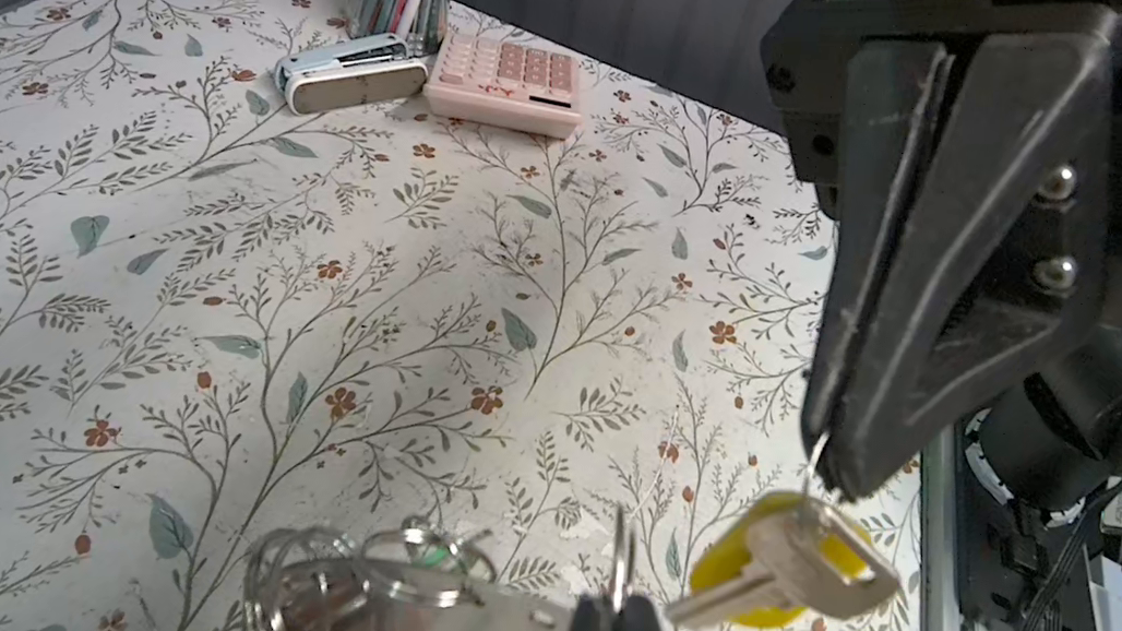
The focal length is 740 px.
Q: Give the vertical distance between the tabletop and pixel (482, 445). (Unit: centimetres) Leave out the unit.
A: 0.0
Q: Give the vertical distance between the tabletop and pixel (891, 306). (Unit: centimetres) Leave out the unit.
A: 26.5
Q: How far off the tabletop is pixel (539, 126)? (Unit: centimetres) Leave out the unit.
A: 1.6
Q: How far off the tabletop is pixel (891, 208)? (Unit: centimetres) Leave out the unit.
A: 27.2
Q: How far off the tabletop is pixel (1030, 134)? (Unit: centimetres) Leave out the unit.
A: 29.0
